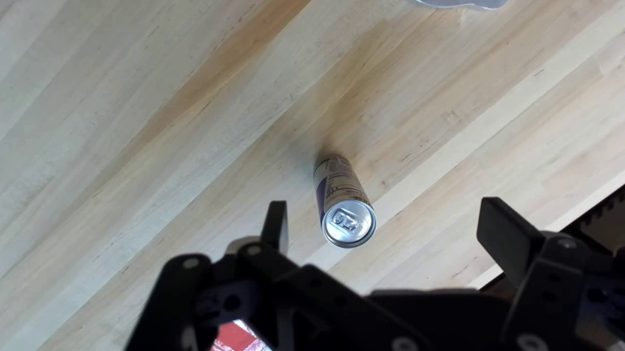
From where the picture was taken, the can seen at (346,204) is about 33 centimeters away.
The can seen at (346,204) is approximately 5 centimeters in width.
